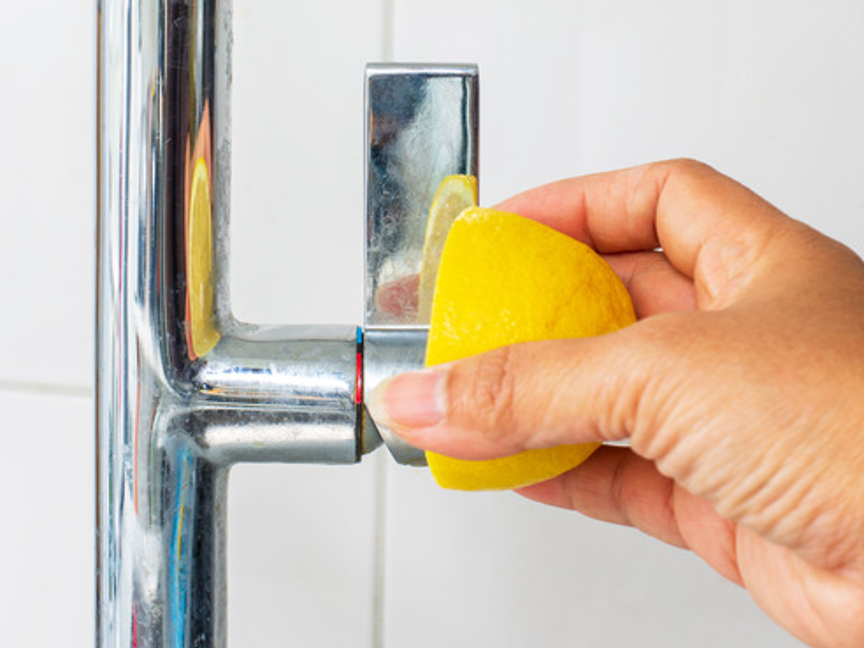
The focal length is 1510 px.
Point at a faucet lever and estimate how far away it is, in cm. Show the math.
Location: (401, 211)
Edges: (376, 446), (429, 64)
Span in pixels = √((429 - 376)² + (446 - 64)²) = 386 px
Physical span ≈ 8.4 cm
Distance = focal length · physical span / span in pixels = 1510 · 8.4 / 386 = 32.9 cm
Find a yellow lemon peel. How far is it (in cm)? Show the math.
Location: (517, 309)
Edges: (499, 489), (527, 218)
Span in pixels = √((527 - 499)² + (489 - 218)²) = 272 px
Physical span ≈ 5.6 cm
Distance = focal length · physical span / span in pixels = 1510 · 5.6 / 272 = 31.1 cm
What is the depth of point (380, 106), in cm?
32.5
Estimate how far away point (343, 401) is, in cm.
32.5
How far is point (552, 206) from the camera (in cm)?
39.7
